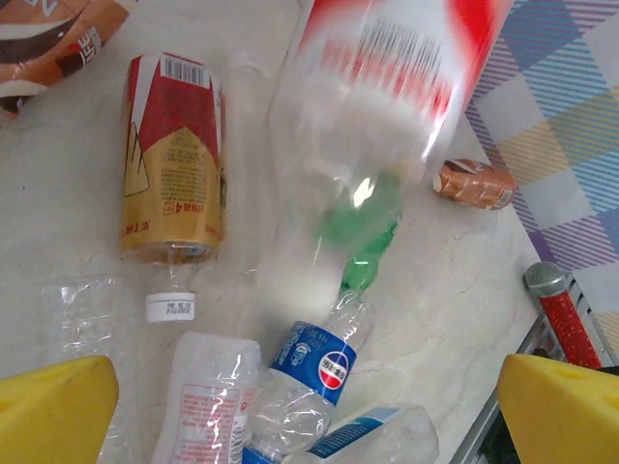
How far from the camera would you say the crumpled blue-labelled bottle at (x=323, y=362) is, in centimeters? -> It's 27.1 cm away.
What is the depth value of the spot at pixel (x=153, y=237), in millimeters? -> Estimated at 228 mm.
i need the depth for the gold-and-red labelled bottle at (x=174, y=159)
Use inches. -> Around 9.6 in.
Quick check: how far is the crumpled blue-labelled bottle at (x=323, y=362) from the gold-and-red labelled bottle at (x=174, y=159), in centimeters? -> The distance is about 17.2 cm.
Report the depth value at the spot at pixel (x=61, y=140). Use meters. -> The camera is 0.270 m from the spot at pixel (x=61, y=140).
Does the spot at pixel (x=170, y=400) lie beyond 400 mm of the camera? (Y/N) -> N
